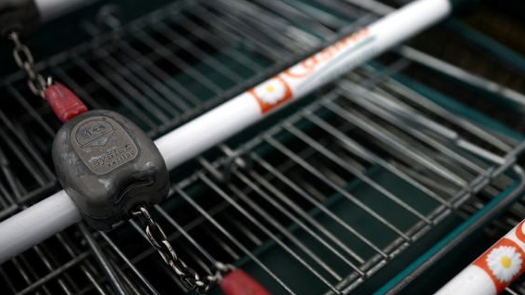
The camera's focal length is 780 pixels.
From where the picture was taken, the metal coin lock at (x=108, y=167) is about forty-eight centimetres away.
The depth of pixel (x=119, y=91) is seventy-six centimetres.
Looking through the camera, pixel (x=353, y=237) is about sixty-three centimetres away.
As the crow flies, the metal coin lock at (x=108, y=167) to pixel (x=353, y=237) is twenty-two centimetres.
Pixel (x=106, y=44) lies at roughly seventy-nine centimetres from the camera.
The depth of pixel (x=368, y=87) is seventy-four centimetres.
The Euclidean distance from pixel (x=106, y=44) to pixel (x=368, y=87) measures twenty-seven centimetres.
